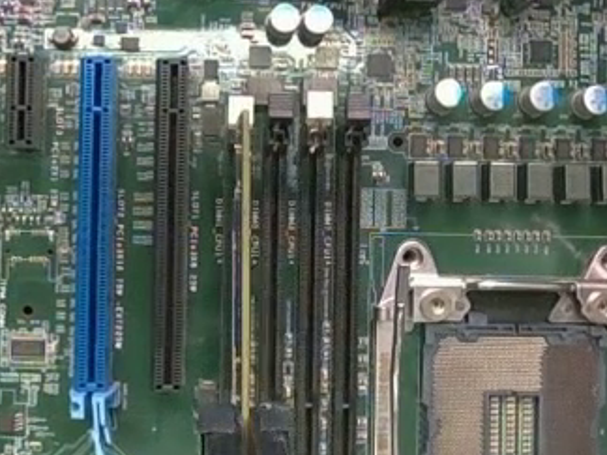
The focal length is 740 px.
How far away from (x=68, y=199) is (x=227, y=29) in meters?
0.066

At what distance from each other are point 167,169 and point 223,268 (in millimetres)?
32

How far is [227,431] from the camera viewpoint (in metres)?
0.141

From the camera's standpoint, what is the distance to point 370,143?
211 millimetres

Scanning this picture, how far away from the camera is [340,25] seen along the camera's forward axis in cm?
21.0

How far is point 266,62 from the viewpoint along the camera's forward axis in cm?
20.7

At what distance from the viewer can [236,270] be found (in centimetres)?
20.4

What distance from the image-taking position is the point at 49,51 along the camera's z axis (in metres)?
0.200

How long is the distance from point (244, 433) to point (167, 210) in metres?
0.071

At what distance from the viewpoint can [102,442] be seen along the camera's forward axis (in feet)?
0.620

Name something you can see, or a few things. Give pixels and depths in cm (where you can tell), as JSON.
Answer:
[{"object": "empty CPU socket", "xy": [514, 401], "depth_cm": 21.5}, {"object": "ram", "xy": [246, 289]}]

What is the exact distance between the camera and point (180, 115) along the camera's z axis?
19.5 cm

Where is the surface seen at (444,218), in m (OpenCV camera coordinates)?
(0.039, -0.003, 0.214)

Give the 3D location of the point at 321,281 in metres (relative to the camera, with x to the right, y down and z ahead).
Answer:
(0.005, 0.015, 0.207)

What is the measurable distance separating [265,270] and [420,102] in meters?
0.065

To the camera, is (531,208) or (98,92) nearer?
(98,92)
